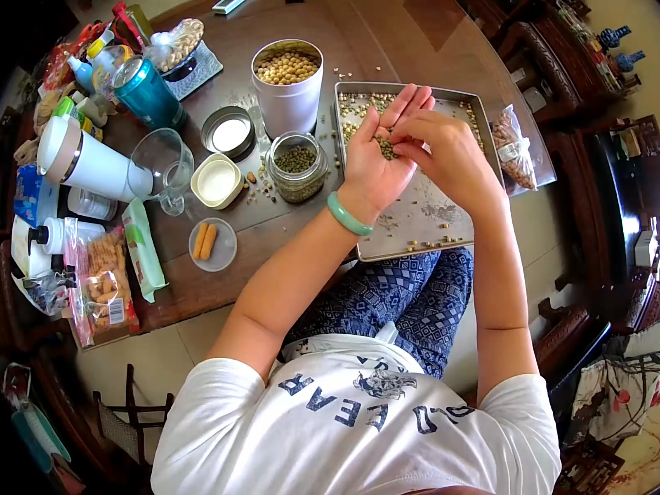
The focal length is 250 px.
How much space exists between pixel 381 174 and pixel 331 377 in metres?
0.236

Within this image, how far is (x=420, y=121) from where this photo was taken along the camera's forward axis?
0.726 feet

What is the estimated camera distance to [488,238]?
239mm

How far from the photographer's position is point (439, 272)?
1.727ft

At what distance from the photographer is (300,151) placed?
33.3cm

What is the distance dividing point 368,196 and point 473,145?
0.128 metres

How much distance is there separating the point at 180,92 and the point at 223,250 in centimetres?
31.0

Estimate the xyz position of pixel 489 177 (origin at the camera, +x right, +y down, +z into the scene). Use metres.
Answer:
(0.158, -0.072, 0.210)

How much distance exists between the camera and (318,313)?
516 millimetres

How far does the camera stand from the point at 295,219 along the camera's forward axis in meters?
0.370

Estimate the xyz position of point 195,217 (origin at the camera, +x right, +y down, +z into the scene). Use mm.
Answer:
(-224, -48, 374)

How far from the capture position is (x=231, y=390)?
191mm

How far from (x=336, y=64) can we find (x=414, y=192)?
27.8cm

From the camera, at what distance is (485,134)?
0.378 meters

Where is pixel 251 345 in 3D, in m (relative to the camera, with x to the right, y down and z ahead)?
(-0.096, 0.116, 0.277)

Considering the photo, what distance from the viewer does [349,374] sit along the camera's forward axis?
27.2cm

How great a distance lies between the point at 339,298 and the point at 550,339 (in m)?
1.020

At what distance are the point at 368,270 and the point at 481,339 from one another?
0.865ft
